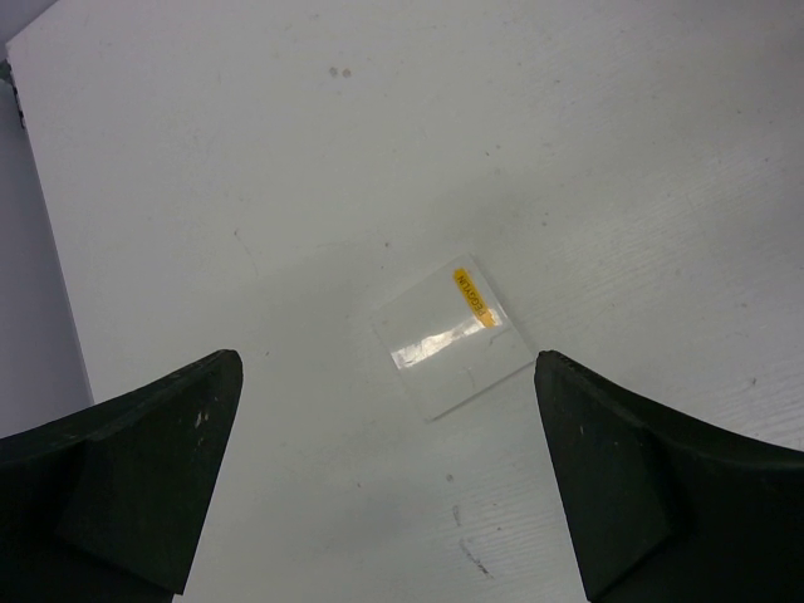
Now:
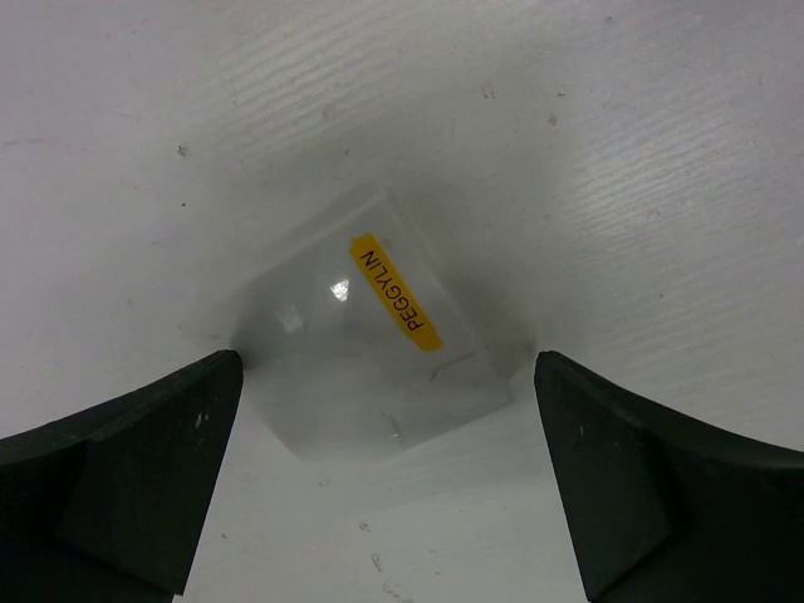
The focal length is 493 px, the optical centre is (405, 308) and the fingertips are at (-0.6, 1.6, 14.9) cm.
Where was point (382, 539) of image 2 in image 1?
[461, 491]
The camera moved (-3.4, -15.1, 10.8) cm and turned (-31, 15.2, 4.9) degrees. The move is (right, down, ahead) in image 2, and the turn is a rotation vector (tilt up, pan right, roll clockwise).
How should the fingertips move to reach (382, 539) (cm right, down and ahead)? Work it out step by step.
Same point in image 1: (461, 491)
Lens distortion: small
Corrected for the turn = (461, 491) rotated by (31, -15.2, -4.9) degrees = (330, 215)
Parallax in y = 215 - 539 = -324 px
Pixels from centre = 215 - 308 = -93 px
Depth = (focal length * move down - pixels from centre * move ahead) / parallax = (493 * (-15.1) - (-93) * 10.8) / (-324) = (-7444.3 - (-1004.4)) / (-324) = -6439.9 / (-324) = 19.9 cm
Right of the camera = (x - centre x) * depth / focal length = (382 - 405) * 19.9 / 493 = -0.9 cm
Down from the camera = (y - centre y) * depth / focal length = (539 - 308) * 19.9 / 493 = 9.3 cm
From the fingertips = (right, down, depth) - fingertips = (-0.9, 9.3, 19.9) - (-0.6, 1.6, 14.9) = (-0.3, 7.7, 5.0) cm
Between the fingers? no
